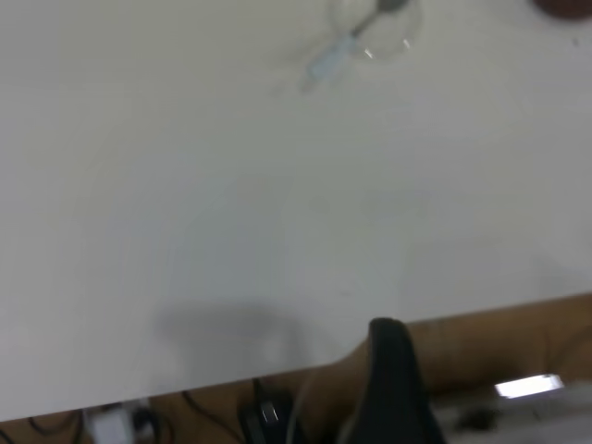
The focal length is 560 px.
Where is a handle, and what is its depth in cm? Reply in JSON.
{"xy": [324, 65], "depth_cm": 53.7}
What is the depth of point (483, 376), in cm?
140.0
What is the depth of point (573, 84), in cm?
55.7
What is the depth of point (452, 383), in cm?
139.1
